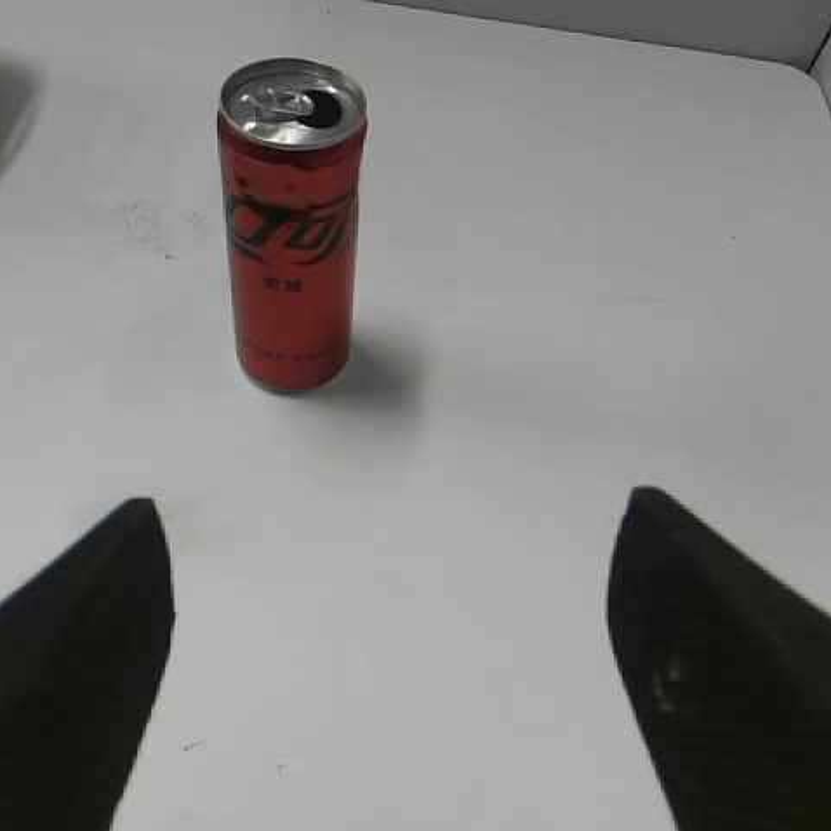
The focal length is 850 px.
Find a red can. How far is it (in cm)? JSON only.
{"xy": [291, 225], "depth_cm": 31.5}
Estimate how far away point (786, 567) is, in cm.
36.2
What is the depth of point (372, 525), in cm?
35.6
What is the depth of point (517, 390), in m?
0.411
